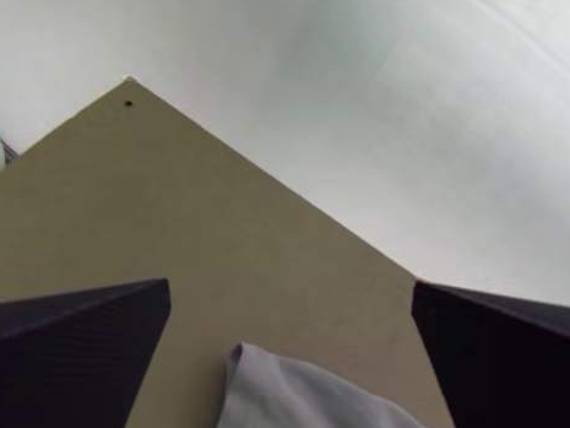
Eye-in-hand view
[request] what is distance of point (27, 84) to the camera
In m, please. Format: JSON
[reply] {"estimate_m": 0.502}
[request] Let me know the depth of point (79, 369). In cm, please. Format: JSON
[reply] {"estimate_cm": 6.7}
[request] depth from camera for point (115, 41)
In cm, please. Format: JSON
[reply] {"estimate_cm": 38.7}
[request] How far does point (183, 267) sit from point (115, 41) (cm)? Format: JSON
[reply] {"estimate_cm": 26.1}
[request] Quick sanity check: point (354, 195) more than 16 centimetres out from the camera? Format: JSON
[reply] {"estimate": true}
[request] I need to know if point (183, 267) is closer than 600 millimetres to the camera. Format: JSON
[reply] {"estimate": true}
